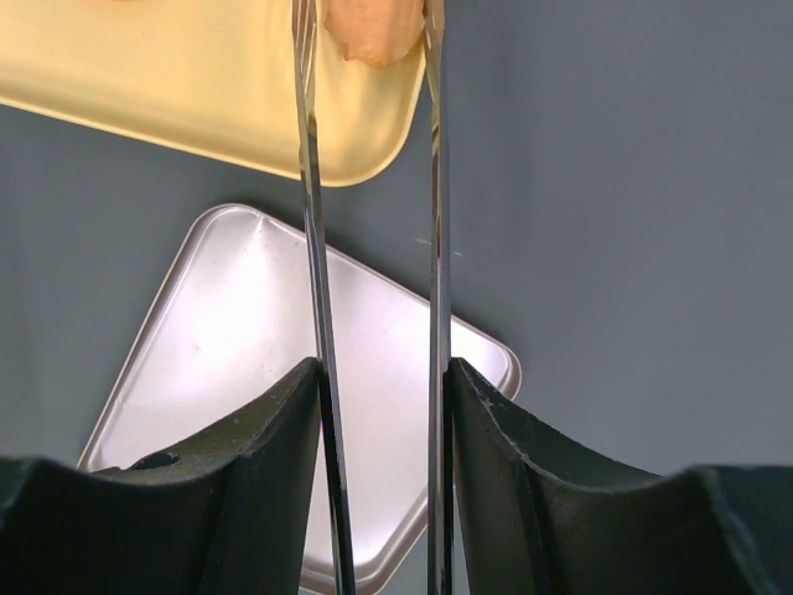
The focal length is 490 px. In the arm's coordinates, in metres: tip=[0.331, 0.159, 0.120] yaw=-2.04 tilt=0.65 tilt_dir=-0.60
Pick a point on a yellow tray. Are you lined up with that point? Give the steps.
Yellow tray: pixel (188, 74)
Where the gripper would land if lowered vertically: (366, 295)
Gap right in the image: about -0.079 m
Gap up in the image: about 0.102 m
Image right, in the arm's axes = (cos(yaw), sin(yaw)) = (cos(-2.04), sin(-2.04)) = (-0.452, -0.892)
Image up, in the arm's axes = (-sin(yaw), cos(yaw)) = (0.892, -0.452)
Move = gap right * image right + gap up * image up = -0.079 * (-0.452, -0.892) + 0.102 * (0.892, -0.452) = (0.127, 0.024) m
Target = tip + move = (0.331, 0.159) + (0.127, 0.024) = (0.458, 0.183) m
Distance to move = sqrt(0.127^2 + 0.024^2) = 0.129 m
Lined up (within 0.02 m)? 0.129 >= 0.02, so no
